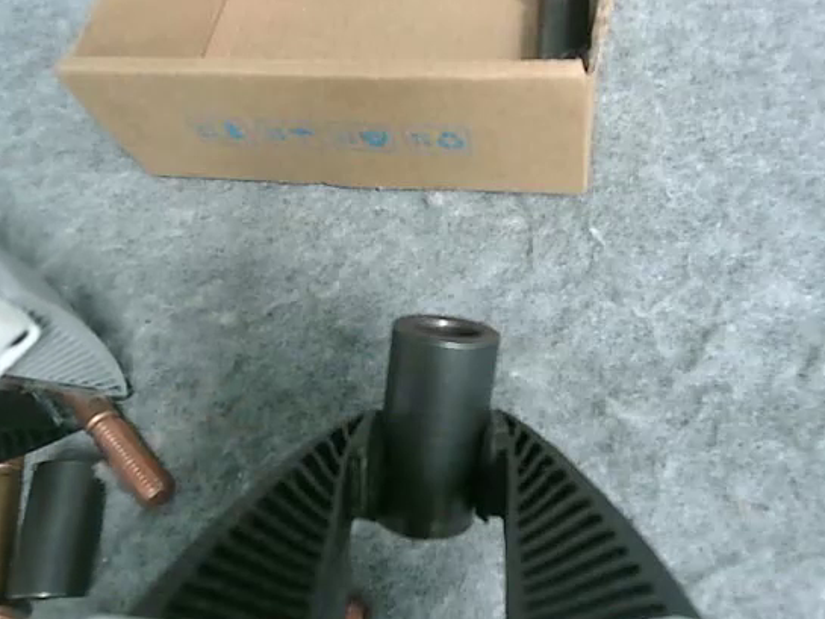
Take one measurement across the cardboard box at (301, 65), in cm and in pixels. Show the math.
Physical size ≈ 14.9 cm
Endpoints: (59, 65), (595, 65)
Size in pixels = 595 - 59 = 536 px
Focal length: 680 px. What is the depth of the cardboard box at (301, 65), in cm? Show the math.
Distance from the camera = focal length × physical size / size in pixels = 680 × 14.9 / 536 = 18.9 cm
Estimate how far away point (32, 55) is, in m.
0.28
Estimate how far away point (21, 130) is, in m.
0.26
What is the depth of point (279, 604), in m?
0.08
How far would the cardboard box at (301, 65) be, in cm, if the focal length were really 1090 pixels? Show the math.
Distance from the camera = focal length × physical size / size in pixels = 1090 × 14.9 / 536 = 30.3 cm
